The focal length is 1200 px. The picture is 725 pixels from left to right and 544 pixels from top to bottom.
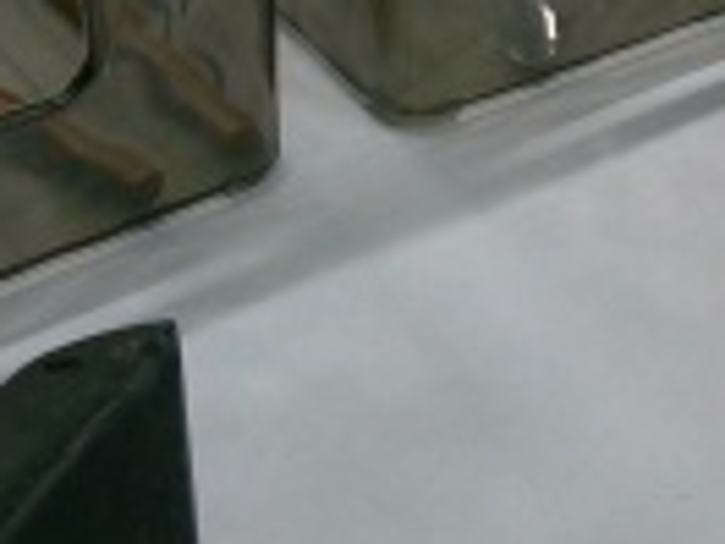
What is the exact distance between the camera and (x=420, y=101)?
0.757ft

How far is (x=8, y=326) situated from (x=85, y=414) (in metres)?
0.119

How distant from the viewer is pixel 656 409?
7.28 inches

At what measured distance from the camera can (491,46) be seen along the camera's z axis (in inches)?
9.05

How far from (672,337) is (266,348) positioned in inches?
2.64

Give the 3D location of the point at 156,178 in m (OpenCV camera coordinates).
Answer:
(-0.033, -0.015, 0.207)

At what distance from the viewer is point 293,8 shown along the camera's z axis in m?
0.252

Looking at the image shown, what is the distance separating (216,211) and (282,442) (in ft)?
0.175

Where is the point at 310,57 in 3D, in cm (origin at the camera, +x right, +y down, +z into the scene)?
(-1.0, -4.4, 25.2)

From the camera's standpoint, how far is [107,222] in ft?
0.676

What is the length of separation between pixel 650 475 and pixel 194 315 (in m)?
0.077

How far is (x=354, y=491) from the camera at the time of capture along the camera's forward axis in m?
0.174

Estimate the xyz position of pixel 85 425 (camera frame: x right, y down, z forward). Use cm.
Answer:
(-1.8, 1.0, 8.2)

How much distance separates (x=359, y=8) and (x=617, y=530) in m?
0.111

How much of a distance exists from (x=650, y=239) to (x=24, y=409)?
15.0 centimetres

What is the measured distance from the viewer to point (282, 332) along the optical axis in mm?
197

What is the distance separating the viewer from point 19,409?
0.086 metres

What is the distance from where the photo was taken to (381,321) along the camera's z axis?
19.9cm
